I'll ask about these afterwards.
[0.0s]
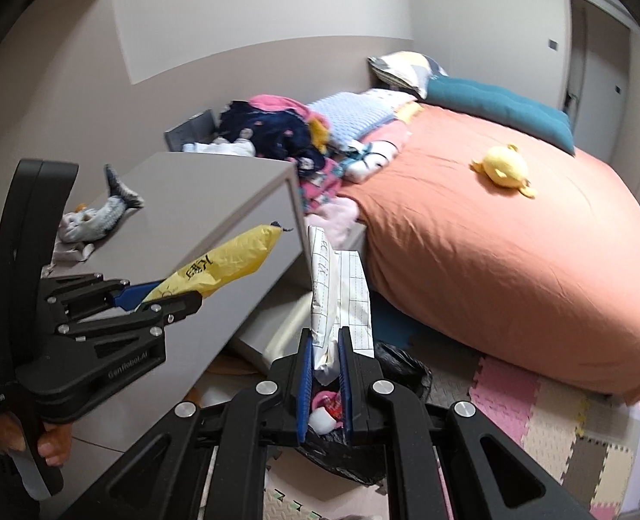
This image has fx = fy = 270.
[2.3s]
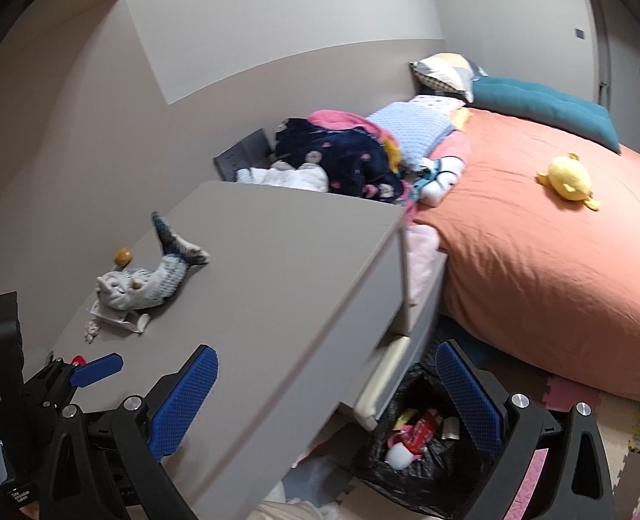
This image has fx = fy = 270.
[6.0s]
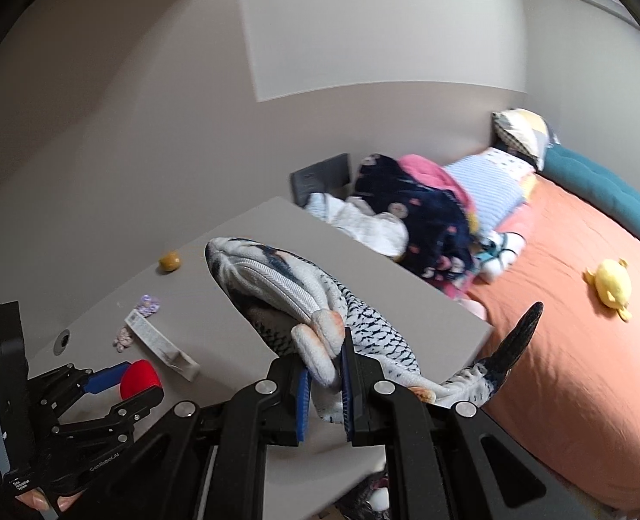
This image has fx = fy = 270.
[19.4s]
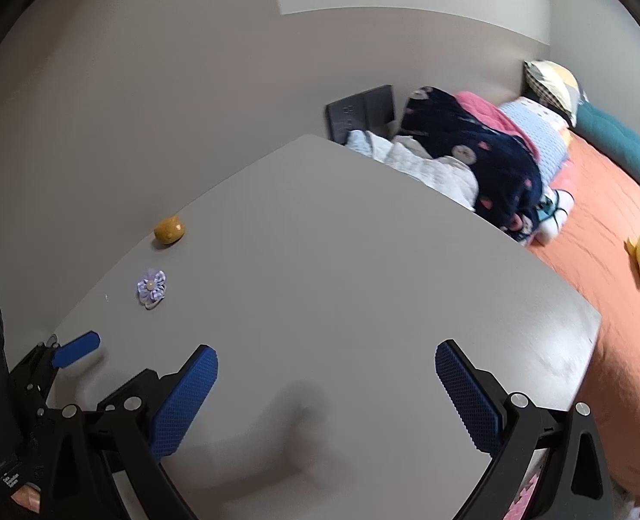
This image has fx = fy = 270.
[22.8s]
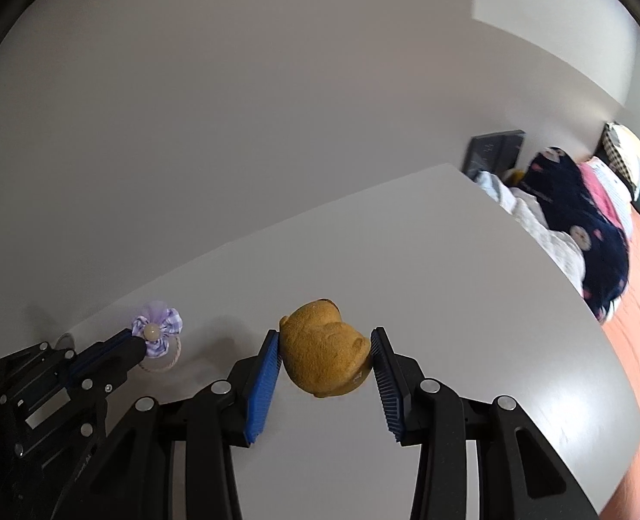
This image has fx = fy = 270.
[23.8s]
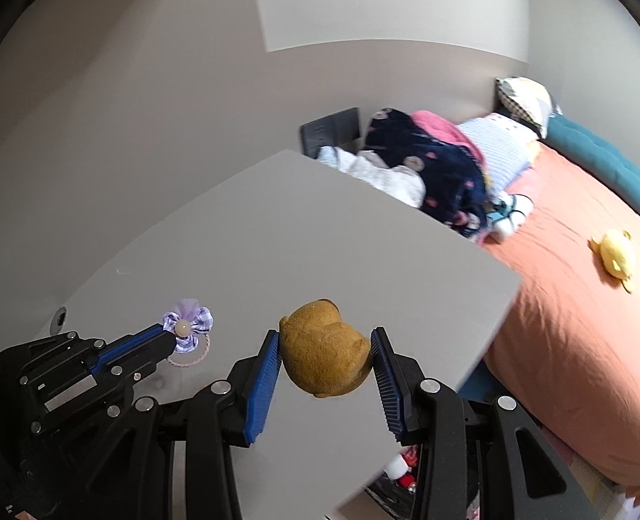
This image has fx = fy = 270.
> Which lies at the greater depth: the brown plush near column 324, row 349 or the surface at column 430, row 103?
the surface at column 430, row 103
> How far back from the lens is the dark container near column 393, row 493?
49.4 cm
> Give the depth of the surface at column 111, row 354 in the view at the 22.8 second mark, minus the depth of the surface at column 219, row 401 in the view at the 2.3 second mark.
-9.3 cm
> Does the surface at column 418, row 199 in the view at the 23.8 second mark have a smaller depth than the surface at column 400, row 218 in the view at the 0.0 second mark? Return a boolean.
true
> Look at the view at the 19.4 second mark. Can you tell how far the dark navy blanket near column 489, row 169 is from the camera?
34.5 cm
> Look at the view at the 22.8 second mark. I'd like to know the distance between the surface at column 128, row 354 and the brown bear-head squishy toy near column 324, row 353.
10.8 cm
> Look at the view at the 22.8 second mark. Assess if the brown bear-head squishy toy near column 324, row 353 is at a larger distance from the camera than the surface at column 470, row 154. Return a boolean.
false
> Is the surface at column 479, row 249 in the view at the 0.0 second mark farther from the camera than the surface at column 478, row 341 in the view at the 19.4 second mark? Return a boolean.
true
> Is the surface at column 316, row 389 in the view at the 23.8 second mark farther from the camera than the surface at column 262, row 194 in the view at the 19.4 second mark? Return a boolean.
false
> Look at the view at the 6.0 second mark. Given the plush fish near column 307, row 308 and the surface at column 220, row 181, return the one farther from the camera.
the surface at column 220, row 181
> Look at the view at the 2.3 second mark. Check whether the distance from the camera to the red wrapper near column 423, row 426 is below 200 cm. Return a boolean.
true
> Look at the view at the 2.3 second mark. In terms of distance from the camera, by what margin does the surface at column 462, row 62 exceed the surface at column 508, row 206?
57.5 cm
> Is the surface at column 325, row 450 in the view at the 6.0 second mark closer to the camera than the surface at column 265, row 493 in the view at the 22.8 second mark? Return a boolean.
false
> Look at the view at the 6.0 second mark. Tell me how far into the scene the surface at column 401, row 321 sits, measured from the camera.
30.2 cm
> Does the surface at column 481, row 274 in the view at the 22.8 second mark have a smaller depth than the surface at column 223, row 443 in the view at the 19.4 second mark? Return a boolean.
false
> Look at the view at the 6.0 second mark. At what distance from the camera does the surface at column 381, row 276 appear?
36.2 cm
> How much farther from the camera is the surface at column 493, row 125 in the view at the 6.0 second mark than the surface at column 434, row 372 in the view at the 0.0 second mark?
39.8 cm
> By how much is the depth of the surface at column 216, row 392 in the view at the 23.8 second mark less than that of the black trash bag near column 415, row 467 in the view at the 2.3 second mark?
49.9 cm
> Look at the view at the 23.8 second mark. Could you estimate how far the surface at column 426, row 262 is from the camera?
28.9 cm
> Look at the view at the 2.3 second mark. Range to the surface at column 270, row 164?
71.2 cm
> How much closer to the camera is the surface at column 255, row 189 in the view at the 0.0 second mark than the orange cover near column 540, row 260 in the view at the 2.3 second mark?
16.2 cm
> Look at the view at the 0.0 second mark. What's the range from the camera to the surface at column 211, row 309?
33.3 cm
